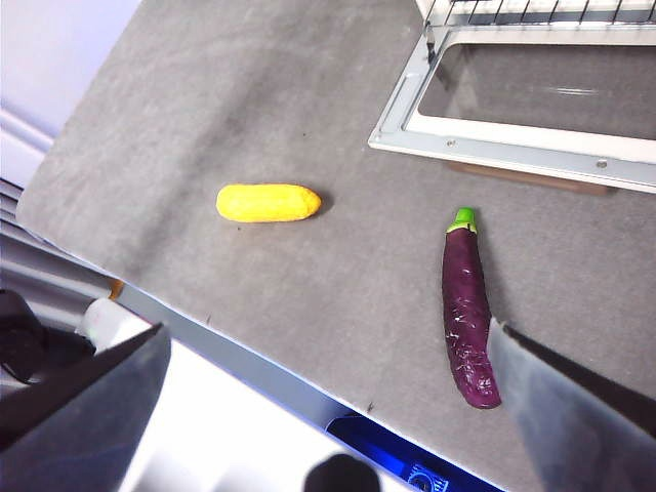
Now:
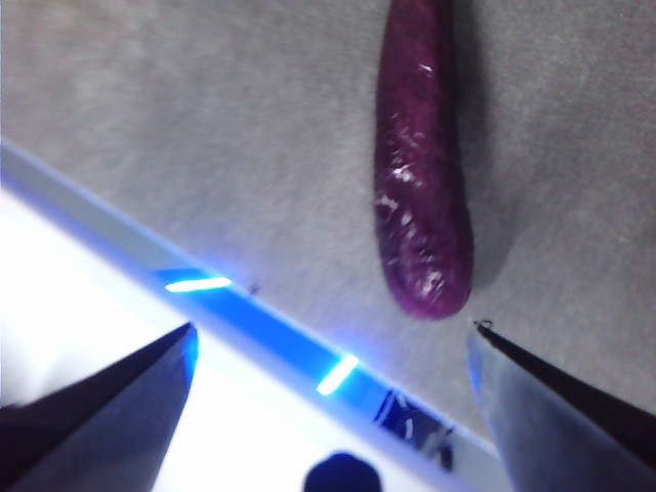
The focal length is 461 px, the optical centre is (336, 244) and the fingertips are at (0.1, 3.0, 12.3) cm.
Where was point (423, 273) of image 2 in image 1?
[477, 373]
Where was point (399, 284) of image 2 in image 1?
[464, 381]
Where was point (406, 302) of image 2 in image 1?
[470, 394]
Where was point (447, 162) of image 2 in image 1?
[483, 315]
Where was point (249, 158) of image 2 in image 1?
[367, 326]
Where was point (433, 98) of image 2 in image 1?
[472, 284]
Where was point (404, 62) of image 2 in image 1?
[454, 268]
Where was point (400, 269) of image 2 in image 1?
[464, 371]
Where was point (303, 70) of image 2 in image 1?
[399, 277]
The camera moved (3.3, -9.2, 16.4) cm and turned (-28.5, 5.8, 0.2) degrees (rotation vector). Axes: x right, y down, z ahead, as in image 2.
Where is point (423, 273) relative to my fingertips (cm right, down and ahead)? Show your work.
Match in image 1: (477, 373)
Lens distortion: small
With the camera's turn undone = (477, 373) rotated by (28.5, -5.8, -0.2) degrees = (425, 138)
Parallax in y = 138 − 273 = -135 px
Pixels from centre = 138 − 244 = -106 px
Depth = (focal length × move down − pixels from centre × move ahead) / parallax = (461 × (-9.2) − (-106) × 16.4) / (-135) = (-4241.2 − (-1738.4)) / (-135) = -2502.8 / (-135) = 18.5 cm
Right of the camera = (x − centre x) × depth / focal length = (423 − 336) × 18.5 / 461 = 3.5 cm
Down from the camera = (y − centre y) × depth / focal length = (273 − 244) × 18.5 / 461 = 1.2 cm
From the fingertips = (right, down, depth) − fingertips = (3.5, 1.2, 18.5) − (0.1, 3.0, 12.3) = (3.4, -1.8, 6.2) cm
Between the fingers? no
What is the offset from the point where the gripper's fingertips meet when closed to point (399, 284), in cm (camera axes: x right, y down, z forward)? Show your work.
Match in image 1: (464, 381)
Lens distortion: small
With the camera's turn undone = (464, 381) rotated by (28.5, -5.8, -0.2) degrees = (412, 145)
Parallax in y = 145 − 284 = -139 px
Pixels from centre = 145 − 244 = -99 px
Depth = (focal length × move down − pixels from centre × move ahead) / parallax = (461 × (-9.2) − (-99) × 16.4) / (-139) = (-4241.2 − (-1623.6)) / (-139) = -2617.6 / (-139) = 18.8 cm
Right of the camera = (x − centre x) × depth / focal length = (399 − 336) × 18.8 / 461 = 2.6 cm
Down from the camera = (y − centre y) × depth / focal length = (284 − 244) × 18.8 / 461 = 1.6 cm
From the fingertips = (right, down, depth) − fingertips = (2.6, 1.6, 18.8) − (0.1, 3.0, 12.3) = (2.5, -1.4, 6.5) cm
Between the fingers? no
